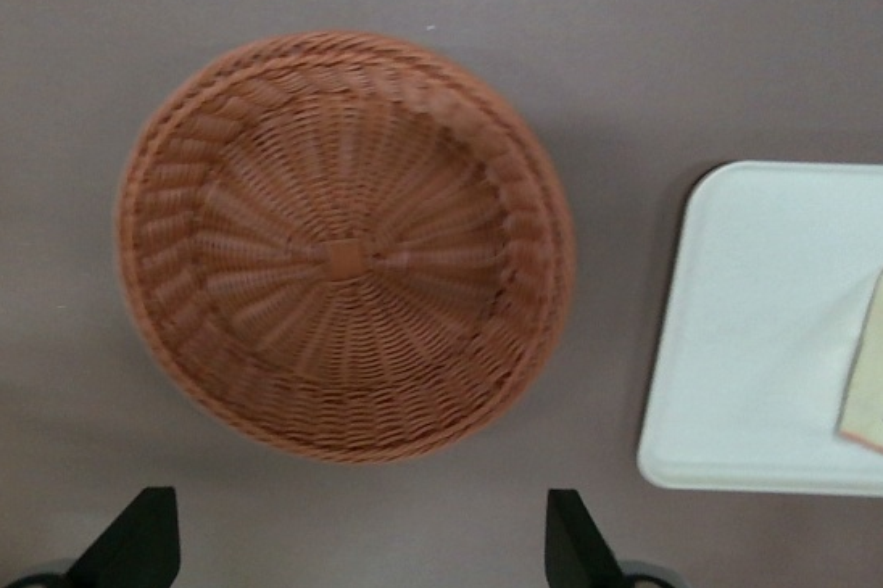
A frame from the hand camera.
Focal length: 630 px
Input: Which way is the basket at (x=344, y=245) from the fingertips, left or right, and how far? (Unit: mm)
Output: 34 mm to the left.
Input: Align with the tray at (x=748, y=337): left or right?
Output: Right.
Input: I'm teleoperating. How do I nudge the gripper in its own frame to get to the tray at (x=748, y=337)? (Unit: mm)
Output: 263 mm to the right; 28 mm down; 298 mm forward.
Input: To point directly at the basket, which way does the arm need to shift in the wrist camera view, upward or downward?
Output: Up.
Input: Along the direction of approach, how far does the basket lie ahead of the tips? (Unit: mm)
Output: 281 mm.
